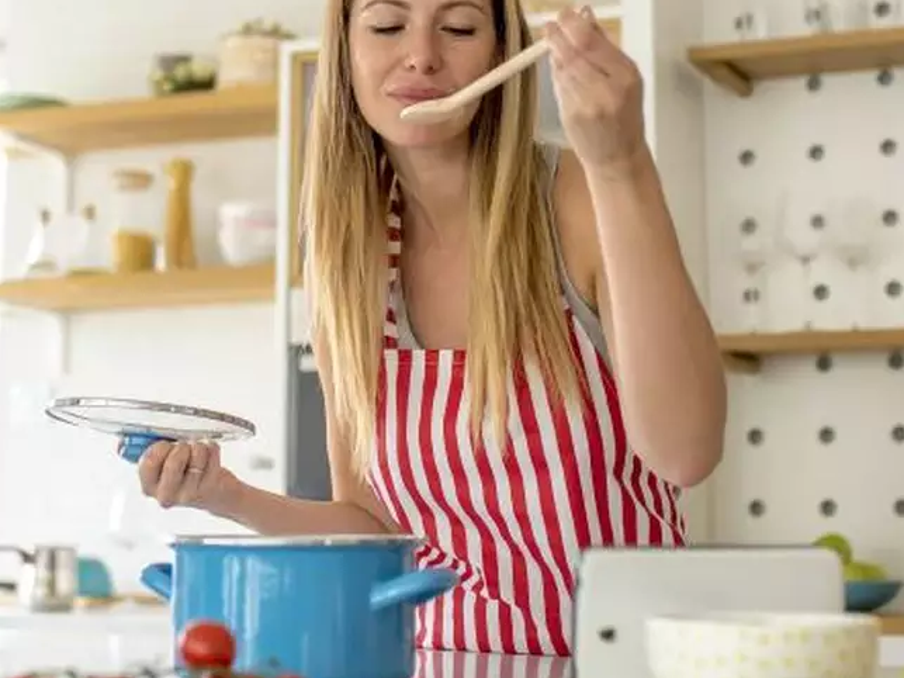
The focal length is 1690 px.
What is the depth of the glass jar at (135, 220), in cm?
403.5
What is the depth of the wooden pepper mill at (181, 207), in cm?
402.0
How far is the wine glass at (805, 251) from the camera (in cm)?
312.1
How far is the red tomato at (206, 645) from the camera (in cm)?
84.7
